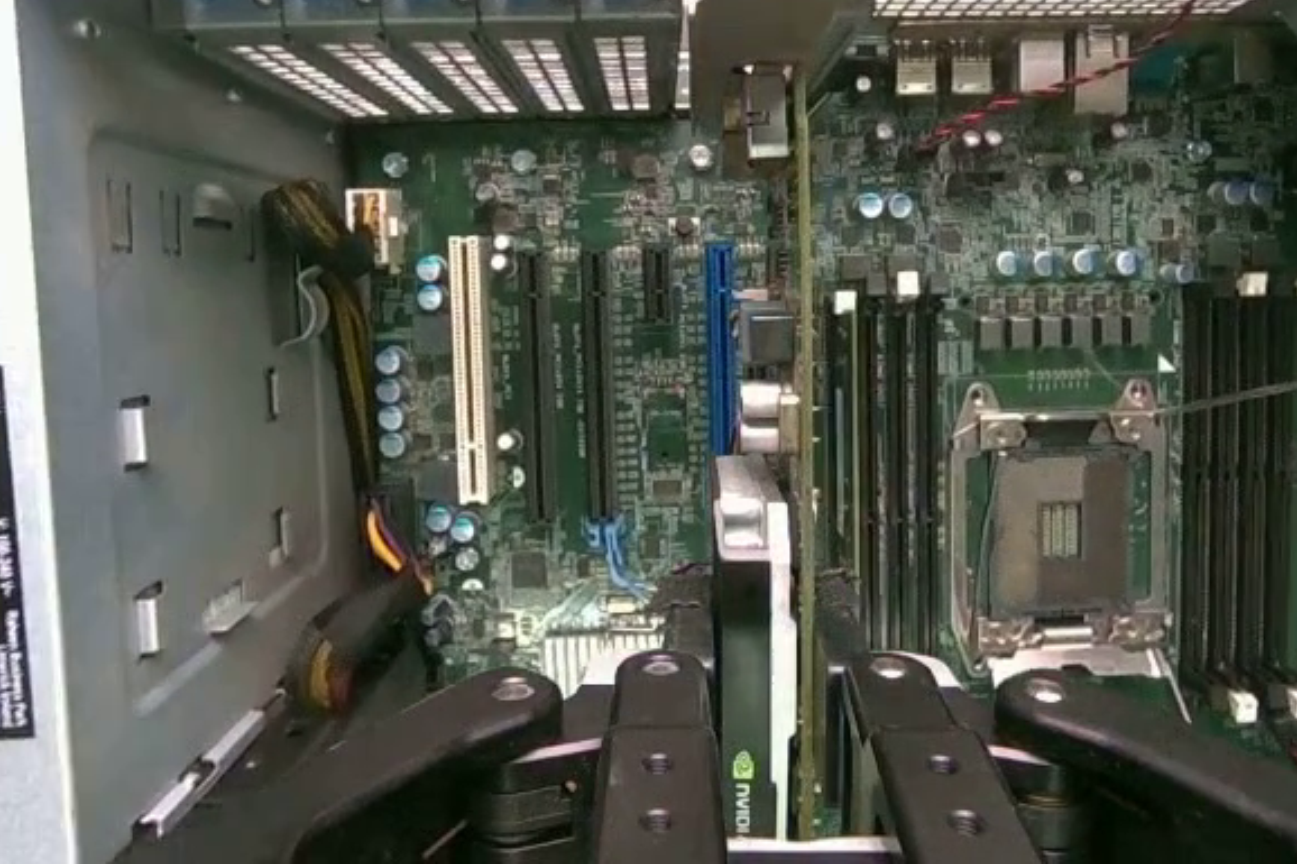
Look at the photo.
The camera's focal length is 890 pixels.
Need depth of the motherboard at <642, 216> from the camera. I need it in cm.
29.3 cm
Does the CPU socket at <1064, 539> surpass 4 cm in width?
Yes
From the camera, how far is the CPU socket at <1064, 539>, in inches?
12.0 in
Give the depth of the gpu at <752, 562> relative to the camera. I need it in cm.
12.9 cm
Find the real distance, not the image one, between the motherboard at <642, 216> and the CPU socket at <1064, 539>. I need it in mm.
182 mm
